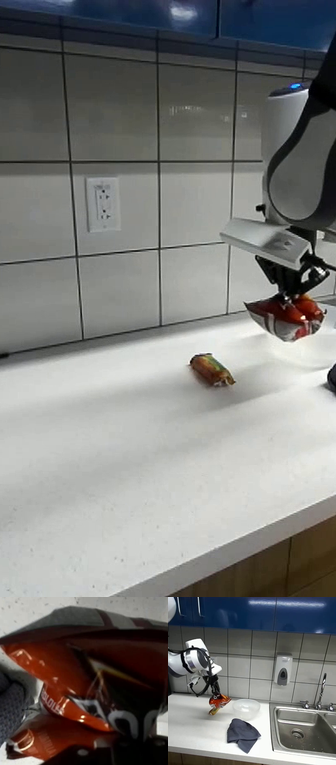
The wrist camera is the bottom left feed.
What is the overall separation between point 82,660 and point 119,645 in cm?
1.7

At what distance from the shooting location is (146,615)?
308 millimetres

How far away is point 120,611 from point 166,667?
7.04 inches

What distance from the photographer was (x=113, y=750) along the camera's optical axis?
0.400 ft

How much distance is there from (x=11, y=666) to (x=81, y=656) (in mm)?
199

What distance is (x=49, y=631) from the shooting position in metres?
0.131

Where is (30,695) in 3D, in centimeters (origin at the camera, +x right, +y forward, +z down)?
(-5.8, 32.5, 1.6)

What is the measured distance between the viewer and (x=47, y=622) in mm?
138

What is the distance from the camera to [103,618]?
0.141m

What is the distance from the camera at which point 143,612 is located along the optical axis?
0.306m

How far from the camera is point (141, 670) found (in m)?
0.132

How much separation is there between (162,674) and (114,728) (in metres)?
0.032

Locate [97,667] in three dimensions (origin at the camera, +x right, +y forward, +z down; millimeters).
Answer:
(6, 129, -6)

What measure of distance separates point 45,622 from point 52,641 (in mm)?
15

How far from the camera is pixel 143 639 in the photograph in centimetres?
13.2

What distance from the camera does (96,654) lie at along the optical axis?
0.423 ft

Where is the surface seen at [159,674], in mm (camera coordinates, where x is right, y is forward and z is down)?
(33, 132, -2)
